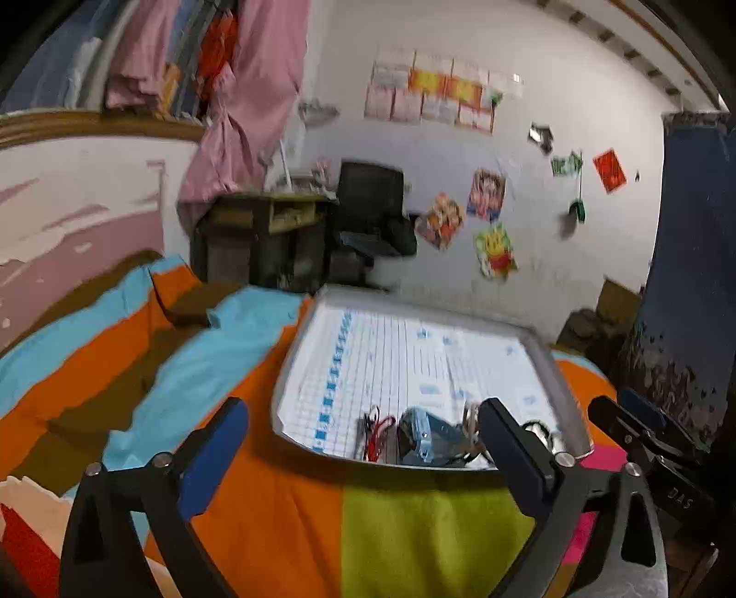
**Question:** Which of these two is further from the camera: pixel (423, 279), pixel (273, 106)? Format: JSON
**Answer:** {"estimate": "pixel (423, 279)"}

**Question:** Let me know whether pixel (290, 369) is farther from the camera than 100 millimetres. Format: JSON
**Answer:** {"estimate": true}

**Question:** What distance is pixel (284, 480) from the camera at? (Unit: millimetres) Format: JSON
**Answer:** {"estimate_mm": 217}

